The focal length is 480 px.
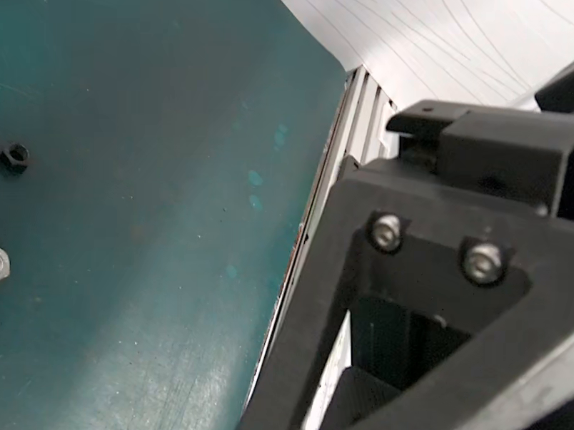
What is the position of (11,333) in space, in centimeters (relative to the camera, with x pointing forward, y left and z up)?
(28.3, 17.1, -6.9)

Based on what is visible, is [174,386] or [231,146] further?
[231,146]

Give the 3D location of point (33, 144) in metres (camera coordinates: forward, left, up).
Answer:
(0.347, 0.184, 0.046)

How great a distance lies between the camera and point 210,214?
0.44 m

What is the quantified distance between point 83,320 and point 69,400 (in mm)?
51

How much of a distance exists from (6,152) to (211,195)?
17.3 centimetres

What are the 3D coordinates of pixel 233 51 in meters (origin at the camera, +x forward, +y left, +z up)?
(0.560, 0.062, 0.167)

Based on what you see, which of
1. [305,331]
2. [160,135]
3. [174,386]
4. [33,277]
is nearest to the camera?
[305,331]

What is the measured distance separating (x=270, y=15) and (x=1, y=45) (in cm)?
36.2

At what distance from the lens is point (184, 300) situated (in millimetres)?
380

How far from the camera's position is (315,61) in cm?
67.9

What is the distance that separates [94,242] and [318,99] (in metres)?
0.39

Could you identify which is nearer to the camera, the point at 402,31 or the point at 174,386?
the point at 174,386

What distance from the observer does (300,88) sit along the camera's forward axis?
628mm

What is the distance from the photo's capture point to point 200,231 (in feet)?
1.38

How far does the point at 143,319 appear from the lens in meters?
0.35

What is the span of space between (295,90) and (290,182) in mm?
136

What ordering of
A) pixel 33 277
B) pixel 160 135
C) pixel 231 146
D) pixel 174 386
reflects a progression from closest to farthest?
pixel 33 277 < pixel 174 386 < pixel 160 135 < pixel 231 146

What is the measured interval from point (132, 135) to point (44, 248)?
12.8 centimetres

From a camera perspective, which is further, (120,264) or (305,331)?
(120,264)

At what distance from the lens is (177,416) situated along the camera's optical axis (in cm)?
33.3

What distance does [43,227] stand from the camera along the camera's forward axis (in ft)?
1.07

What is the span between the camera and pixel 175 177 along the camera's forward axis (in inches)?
16.73
